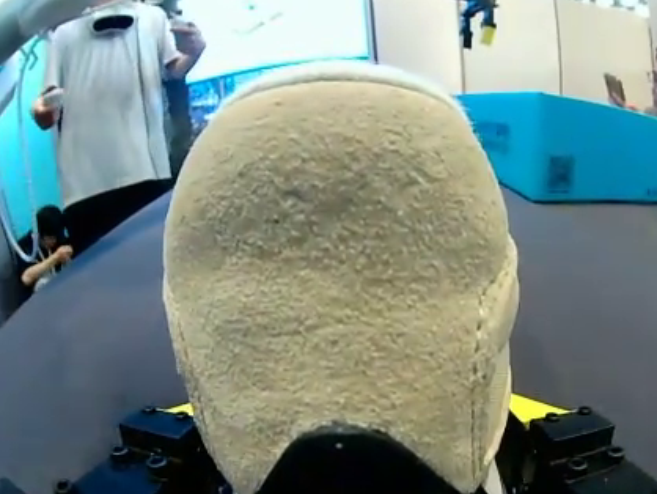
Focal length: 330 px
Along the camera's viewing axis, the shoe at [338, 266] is 0.053 meters out.
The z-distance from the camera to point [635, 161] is 0.314 meters.
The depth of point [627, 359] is 0.115 meters.
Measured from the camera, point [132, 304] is 0.244 meters away.
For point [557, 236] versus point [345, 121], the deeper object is point [557, 236].
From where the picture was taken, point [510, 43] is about 1.748 meters away.
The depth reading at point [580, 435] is 0.051 meters.
